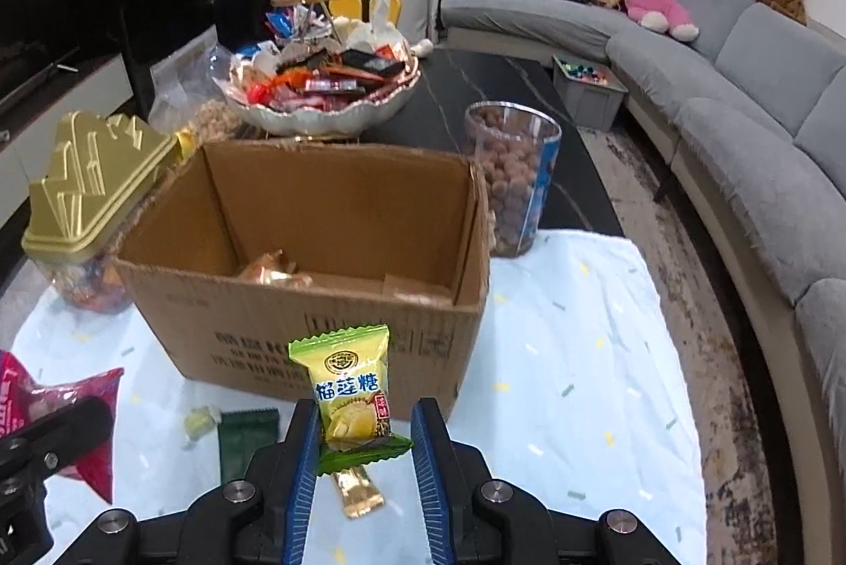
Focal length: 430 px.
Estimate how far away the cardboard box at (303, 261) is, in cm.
33.4
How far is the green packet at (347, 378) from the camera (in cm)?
12.3
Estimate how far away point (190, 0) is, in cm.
147.1
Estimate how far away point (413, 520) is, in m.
0.271
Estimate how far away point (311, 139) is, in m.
0.488
